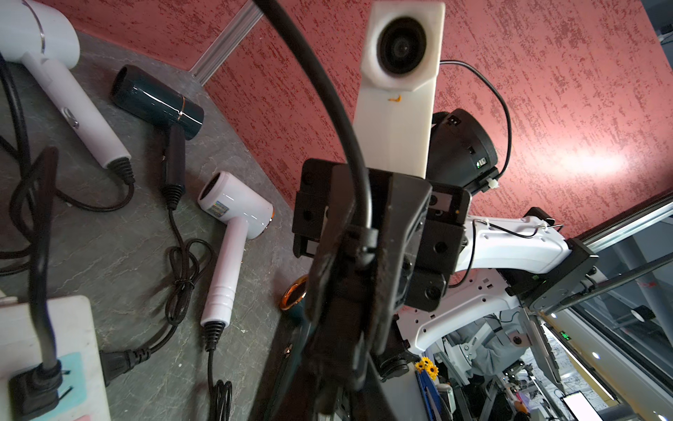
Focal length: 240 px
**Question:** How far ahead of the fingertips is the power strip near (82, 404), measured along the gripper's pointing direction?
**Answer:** 3 centimeters

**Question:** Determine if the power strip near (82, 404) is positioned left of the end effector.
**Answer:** yes

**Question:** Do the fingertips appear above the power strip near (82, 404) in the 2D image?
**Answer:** yes

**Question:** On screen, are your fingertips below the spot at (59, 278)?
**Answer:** yes

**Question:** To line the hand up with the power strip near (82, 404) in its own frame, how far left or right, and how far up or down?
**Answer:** left: 18 centimeters, down: 10 centimeters

